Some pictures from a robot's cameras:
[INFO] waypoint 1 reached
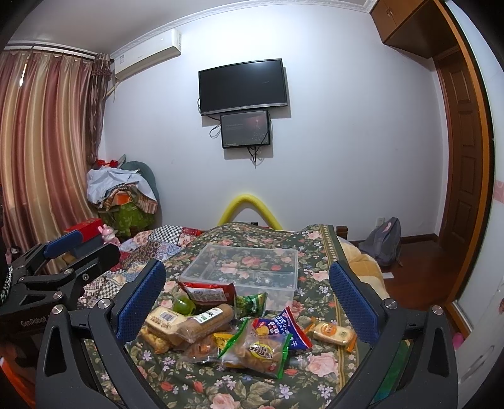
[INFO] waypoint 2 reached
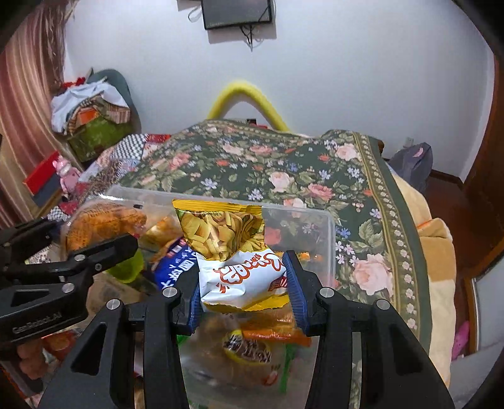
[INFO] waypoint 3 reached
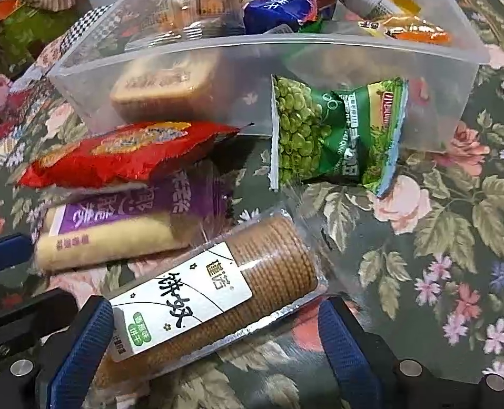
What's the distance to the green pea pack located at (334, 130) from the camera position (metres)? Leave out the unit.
0.14

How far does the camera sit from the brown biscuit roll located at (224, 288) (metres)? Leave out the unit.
0.11

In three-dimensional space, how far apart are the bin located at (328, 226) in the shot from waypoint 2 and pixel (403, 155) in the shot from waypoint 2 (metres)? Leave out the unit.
1.28

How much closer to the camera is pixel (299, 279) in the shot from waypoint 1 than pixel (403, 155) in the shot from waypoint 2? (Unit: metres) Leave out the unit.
0.45

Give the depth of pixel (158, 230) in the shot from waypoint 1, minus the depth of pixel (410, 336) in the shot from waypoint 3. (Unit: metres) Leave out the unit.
1.04

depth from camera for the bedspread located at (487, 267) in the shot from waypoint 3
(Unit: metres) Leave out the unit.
0.12

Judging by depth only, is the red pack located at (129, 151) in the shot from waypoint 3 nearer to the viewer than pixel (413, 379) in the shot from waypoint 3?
No.

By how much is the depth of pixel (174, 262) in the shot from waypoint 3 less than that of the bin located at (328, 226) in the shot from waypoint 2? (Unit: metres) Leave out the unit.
0.02

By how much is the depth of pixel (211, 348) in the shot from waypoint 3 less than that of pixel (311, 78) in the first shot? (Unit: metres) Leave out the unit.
1.15

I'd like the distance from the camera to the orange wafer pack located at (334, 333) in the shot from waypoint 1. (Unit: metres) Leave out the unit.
0.26

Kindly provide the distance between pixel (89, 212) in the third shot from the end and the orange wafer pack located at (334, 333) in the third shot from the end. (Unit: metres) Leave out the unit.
1.99

